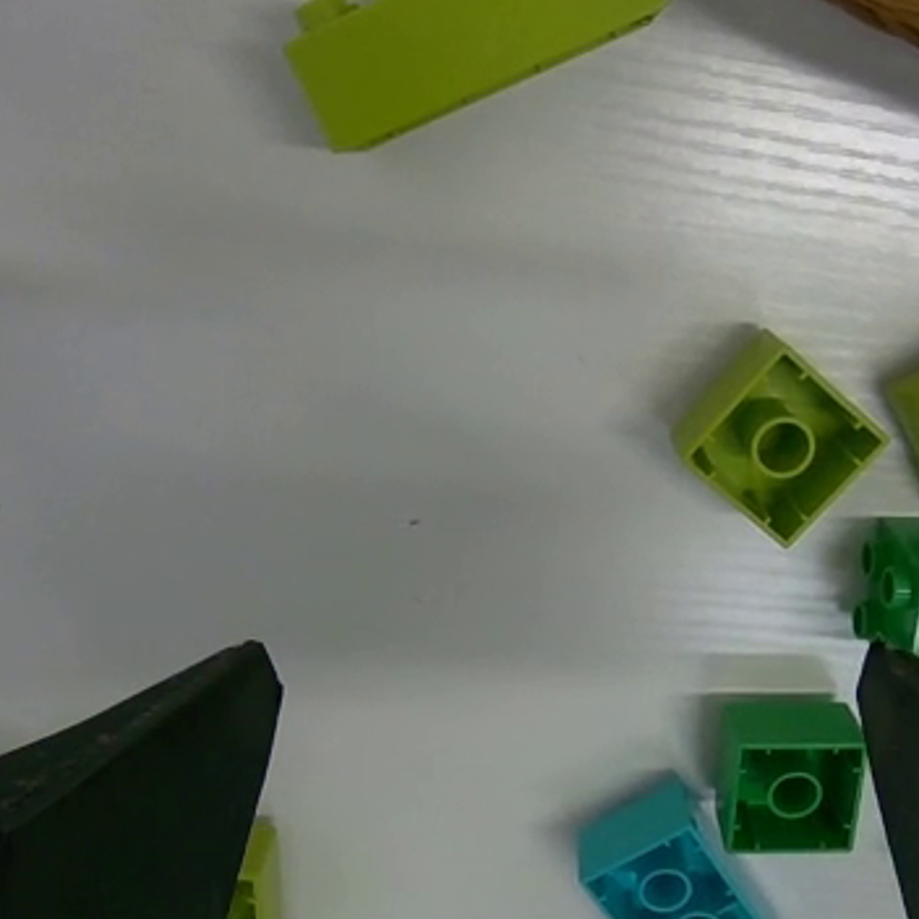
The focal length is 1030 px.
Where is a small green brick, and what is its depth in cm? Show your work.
Position in the image: (794, 758)
Opposite edges: (792, 698), (792, 852)
Apparent size = 852 - 698 = 154 px
Physical size ~ 3.7 cm
Distance from the camera = focal length * physical size / apparent size = 1030 * 3.7 / 154 = 24.7 cm
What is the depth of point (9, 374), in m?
0.214
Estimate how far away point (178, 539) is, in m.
0.230
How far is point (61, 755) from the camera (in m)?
0.101
